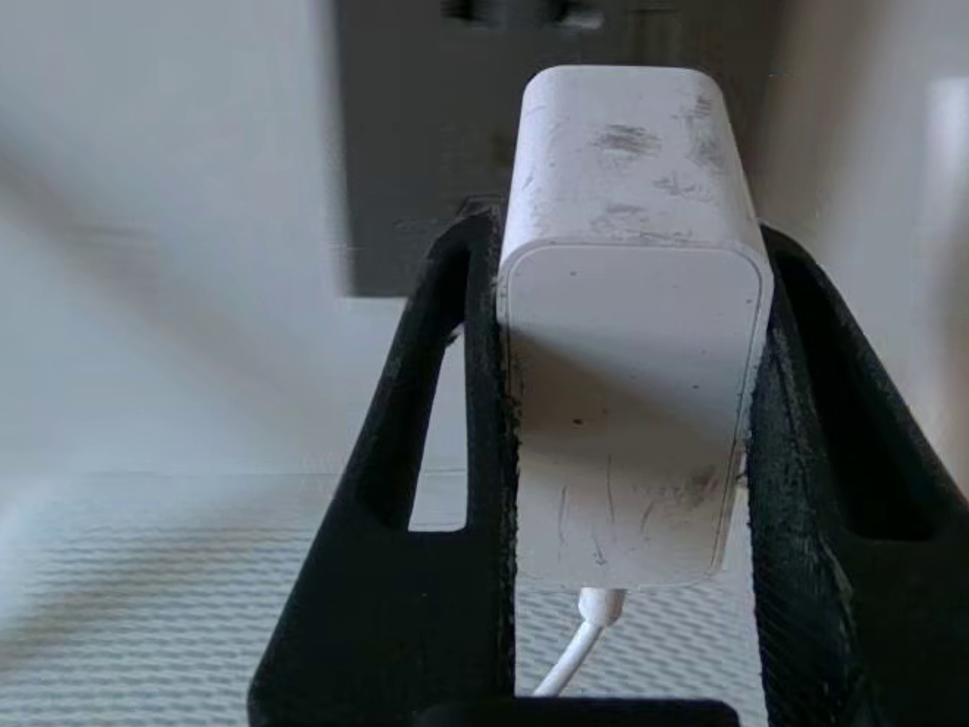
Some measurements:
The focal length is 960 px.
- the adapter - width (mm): 28
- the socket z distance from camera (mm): 185
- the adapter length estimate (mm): 71
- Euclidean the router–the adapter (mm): 156
